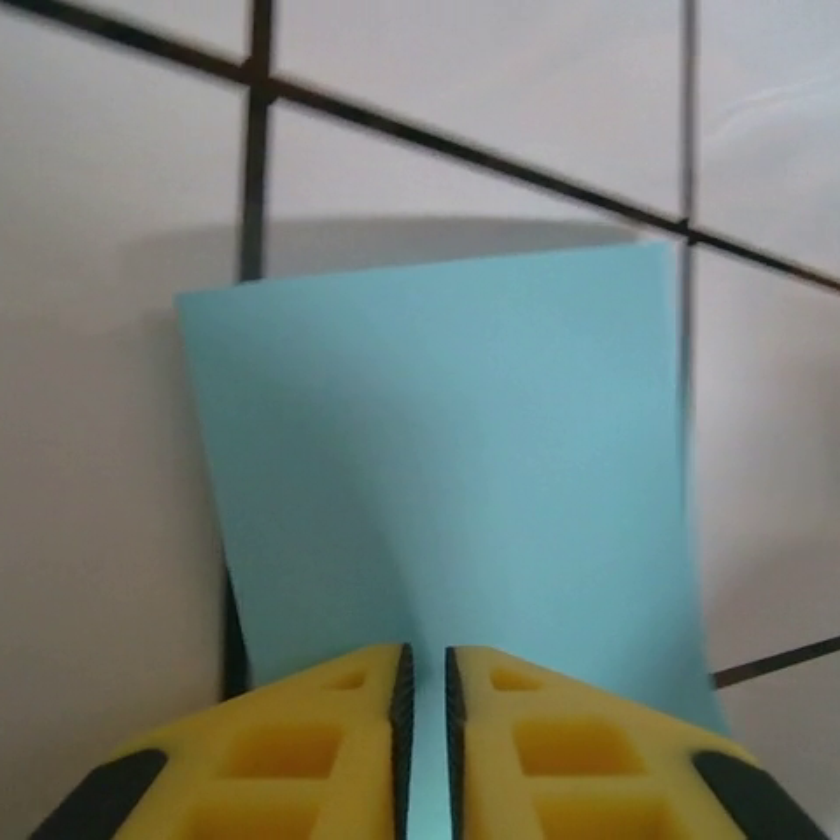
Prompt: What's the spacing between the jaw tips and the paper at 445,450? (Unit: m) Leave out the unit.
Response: 0.035

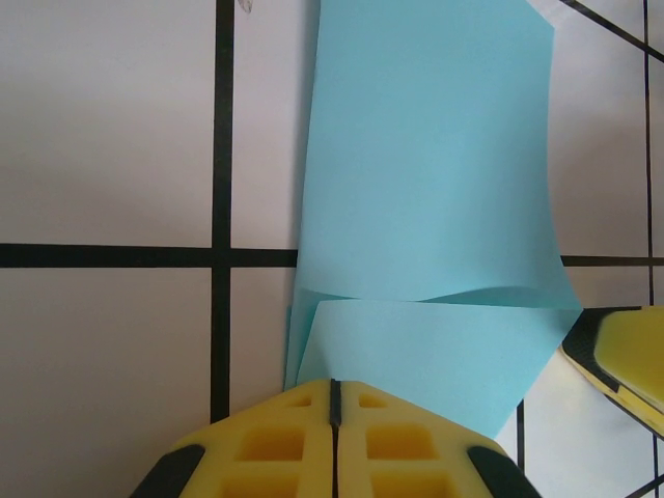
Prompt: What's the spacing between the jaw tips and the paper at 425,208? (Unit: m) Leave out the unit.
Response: 0.057

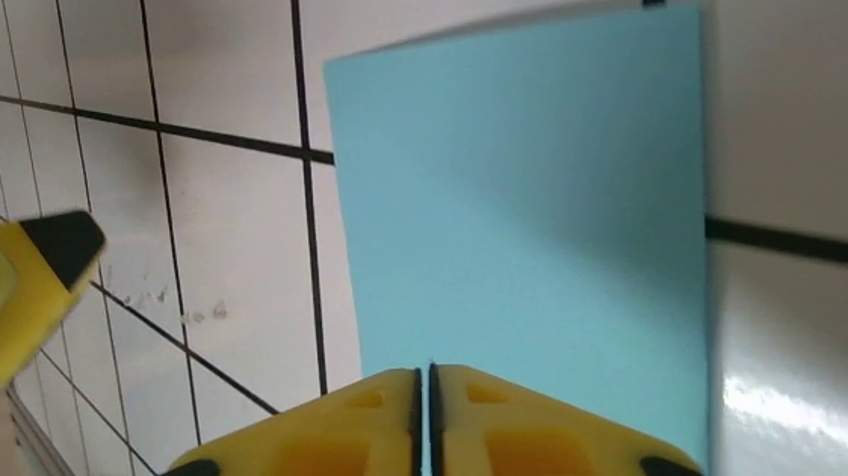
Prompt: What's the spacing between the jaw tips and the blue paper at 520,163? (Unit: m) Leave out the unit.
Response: 0.052

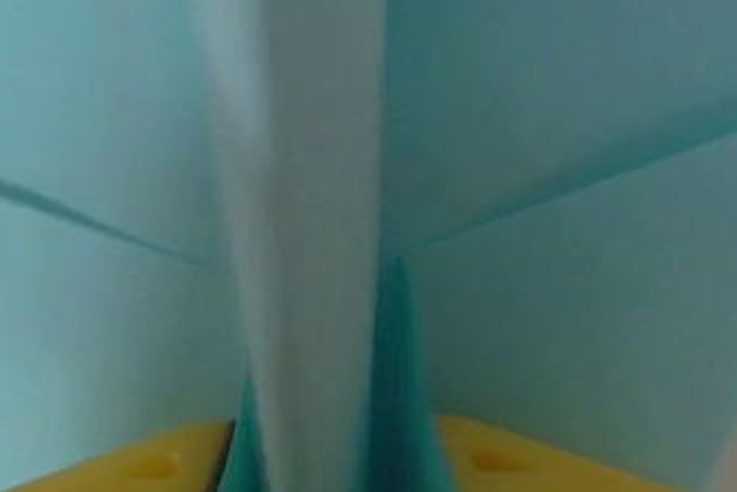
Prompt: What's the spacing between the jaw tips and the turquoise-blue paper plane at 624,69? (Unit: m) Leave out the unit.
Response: 0.052

